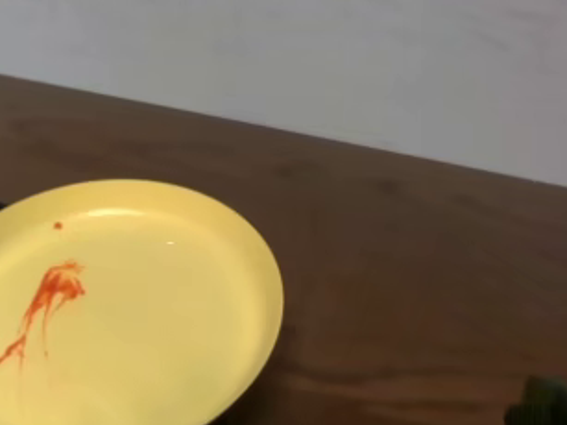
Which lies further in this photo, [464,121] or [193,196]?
[464,121]

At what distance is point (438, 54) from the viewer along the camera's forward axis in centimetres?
58.7

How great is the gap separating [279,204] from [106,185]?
0.176 metres

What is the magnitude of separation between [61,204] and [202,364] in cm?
13.4

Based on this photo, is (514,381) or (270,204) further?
(270,204)

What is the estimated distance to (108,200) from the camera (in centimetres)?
35.3

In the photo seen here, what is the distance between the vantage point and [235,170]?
52.6 centimetres

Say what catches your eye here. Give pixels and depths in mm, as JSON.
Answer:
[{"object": "yellow plate", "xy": [108, 322], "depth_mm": 303}]

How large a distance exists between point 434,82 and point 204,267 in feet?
1.197

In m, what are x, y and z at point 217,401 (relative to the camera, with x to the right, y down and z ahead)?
(-0.029, 0.083, 0.259)

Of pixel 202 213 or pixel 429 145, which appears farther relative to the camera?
pixel 429 145

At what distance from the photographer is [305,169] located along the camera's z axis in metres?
0.561

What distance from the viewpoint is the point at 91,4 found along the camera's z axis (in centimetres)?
54.8

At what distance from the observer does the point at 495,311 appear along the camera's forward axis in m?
0.435

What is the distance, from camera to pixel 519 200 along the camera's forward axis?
60.5cm

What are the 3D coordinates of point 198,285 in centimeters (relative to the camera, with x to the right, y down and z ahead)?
(-4.7, 4.0, 32.2)

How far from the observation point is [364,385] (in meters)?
0.342

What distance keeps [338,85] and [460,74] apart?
0.374 ft
